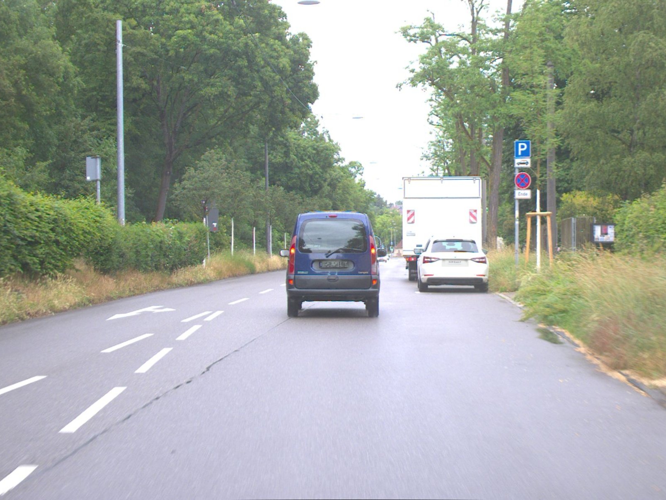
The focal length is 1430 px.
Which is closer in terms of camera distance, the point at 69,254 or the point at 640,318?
the point at 640,318

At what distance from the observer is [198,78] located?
7759cm

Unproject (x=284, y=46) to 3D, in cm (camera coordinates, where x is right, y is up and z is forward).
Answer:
(-256, 1078, 7593)

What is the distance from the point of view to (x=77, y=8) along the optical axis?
72.0m

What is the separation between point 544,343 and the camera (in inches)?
767

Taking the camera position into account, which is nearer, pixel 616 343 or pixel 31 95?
pixel 616 343

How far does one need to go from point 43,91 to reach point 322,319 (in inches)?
1413

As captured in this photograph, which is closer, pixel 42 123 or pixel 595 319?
pixel 595 319

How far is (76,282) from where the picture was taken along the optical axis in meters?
30.1

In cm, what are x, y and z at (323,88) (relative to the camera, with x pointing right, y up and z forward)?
(-51, 887, 7914)

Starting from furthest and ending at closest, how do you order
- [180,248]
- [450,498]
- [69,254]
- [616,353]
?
[180,248] → [69,254] → [616,353] → [450,498]

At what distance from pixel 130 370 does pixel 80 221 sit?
1533 cm

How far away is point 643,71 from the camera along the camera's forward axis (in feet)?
192

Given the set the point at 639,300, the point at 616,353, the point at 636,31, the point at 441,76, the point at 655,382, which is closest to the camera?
the point at 655,382

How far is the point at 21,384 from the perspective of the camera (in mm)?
13761

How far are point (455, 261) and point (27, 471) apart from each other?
2795 centimetres

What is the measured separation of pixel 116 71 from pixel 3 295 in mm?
49393

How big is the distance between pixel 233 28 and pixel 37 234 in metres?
47.2

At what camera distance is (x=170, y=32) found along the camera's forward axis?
75.5m

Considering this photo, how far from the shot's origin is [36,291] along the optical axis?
2750 centimetres

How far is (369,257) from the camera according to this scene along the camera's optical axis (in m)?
23.8

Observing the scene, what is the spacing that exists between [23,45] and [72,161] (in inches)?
319

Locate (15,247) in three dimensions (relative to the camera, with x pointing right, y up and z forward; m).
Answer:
(-5.84, 0.04, 26.28)
